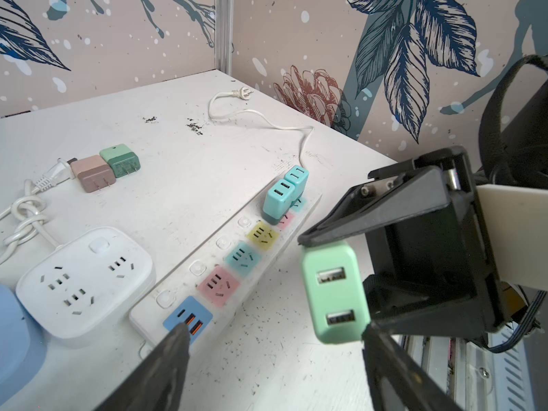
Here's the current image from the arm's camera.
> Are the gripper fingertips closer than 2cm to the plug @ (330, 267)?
No.
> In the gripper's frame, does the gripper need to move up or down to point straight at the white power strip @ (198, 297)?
Go down.
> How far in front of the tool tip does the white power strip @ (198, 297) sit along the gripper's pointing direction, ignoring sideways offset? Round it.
The white power strip @ (198, 297): 11cm.
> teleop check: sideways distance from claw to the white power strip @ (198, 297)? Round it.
That's 8cm left.
